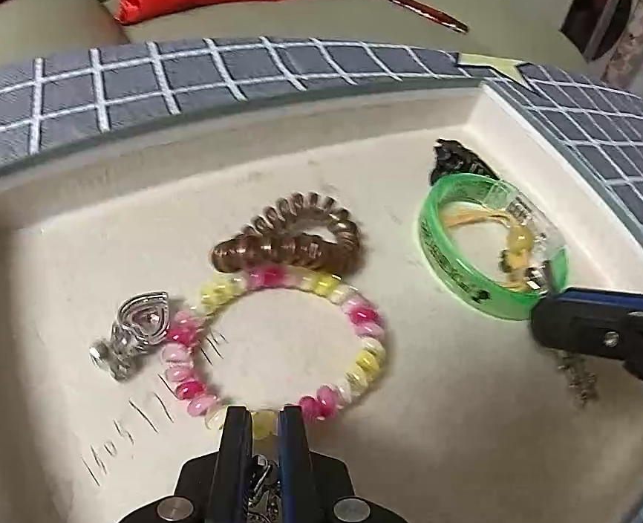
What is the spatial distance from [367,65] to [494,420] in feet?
0.837

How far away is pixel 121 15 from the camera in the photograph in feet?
1.795

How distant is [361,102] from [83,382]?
17.7cm

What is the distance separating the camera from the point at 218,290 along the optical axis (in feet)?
0.521

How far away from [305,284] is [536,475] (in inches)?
4.40

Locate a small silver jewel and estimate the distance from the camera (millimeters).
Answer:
[260, 508], 112 millimeters

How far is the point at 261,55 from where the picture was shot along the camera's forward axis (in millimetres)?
289

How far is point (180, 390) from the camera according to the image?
132mm

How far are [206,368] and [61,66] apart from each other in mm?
239

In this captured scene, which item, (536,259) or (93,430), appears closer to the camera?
(93,430)

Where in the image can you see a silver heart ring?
[139,333]

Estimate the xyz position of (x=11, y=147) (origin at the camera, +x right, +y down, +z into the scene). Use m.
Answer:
(-0.161, -0.065, 0.198)

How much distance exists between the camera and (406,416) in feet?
0.475

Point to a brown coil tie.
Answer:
(299, 241)

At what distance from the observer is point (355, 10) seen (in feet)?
2.002

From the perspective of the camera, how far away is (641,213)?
0.277 meters

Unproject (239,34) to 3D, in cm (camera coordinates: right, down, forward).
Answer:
(-9.6, -29.1, 52.7)

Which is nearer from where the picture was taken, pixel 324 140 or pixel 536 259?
pixel 536 259

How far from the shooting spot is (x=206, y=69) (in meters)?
0.270

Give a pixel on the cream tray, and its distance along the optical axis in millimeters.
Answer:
[15, 255], 153 millimeters

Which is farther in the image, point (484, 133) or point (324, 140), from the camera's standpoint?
point (484, 133)
